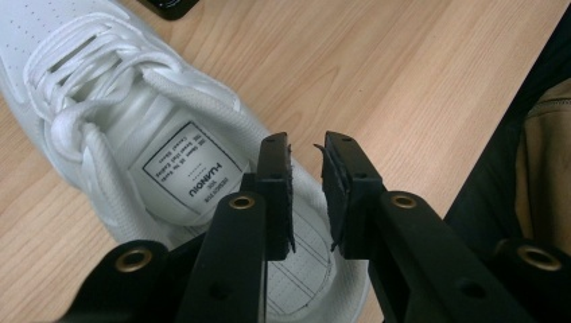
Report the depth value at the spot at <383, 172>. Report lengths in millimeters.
Roughly 210 mm from the viewpoint.
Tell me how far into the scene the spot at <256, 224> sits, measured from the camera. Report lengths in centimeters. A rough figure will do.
7 cm, roughly.
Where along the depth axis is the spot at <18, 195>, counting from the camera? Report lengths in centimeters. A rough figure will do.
Its depth is about 19 cm.
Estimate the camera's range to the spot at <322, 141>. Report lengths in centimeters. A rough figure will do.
21 cm, roughly.
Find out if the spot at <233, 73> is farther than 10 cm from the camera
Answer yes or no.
Yes.
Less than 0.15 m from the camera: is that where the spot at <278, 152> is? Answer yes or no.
Yes.
